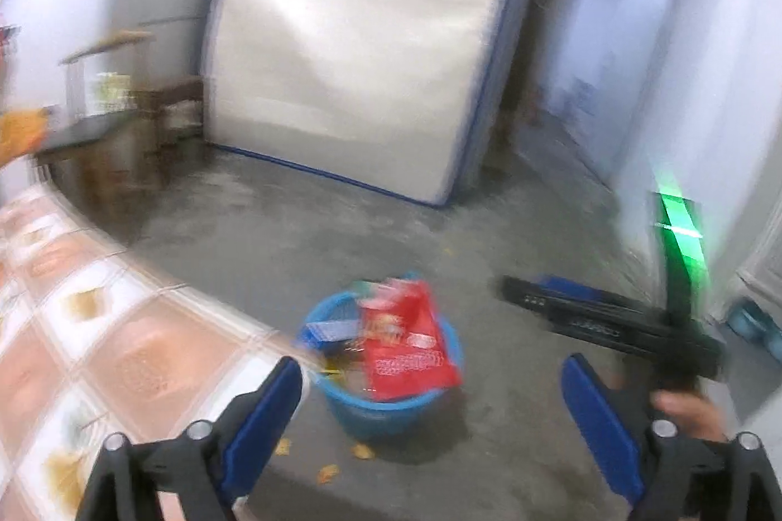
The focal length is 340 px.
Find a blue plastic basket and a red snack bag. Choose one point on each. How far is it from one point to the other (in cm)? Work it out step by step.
Blue plastic basket: pixel (365, 418), depth ≈ 49.1 cm
Red snack bag: pixel (405, 355), depth ≈ 51.4 cm
Difference in the image plane ≈ 11.9 cm
Depth difference = 51.4 − 49.1 = 2.3 cm
Distance = √(difference in the image plane² + depth difference²) = √(11.9² + 2.3²) = 12.1 cm
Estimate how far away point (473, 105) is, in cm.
116.7
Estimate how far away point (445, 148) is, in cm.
127.6
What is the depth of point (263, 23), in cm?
114.6
